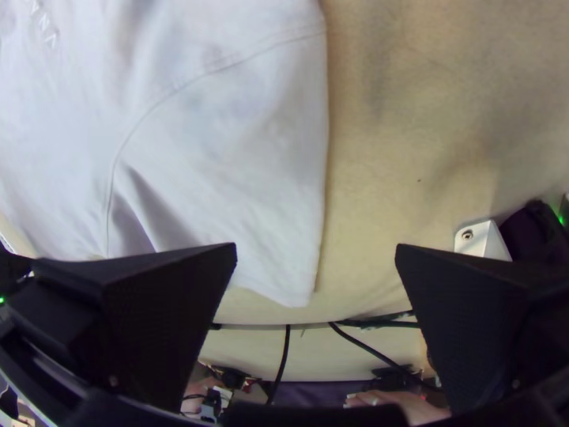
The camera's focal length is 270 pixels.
The distance between the lens and point (207, 358) is 52.5 centimeters.
The distance between the lens and point (318, 131) is 11.4 centimeters.
Comparing point (138, 266) with point (465, 147), the nearer to the camera is point (138, 266).
The photo places point (337, 331) at a depth of 24.6 centimeters.
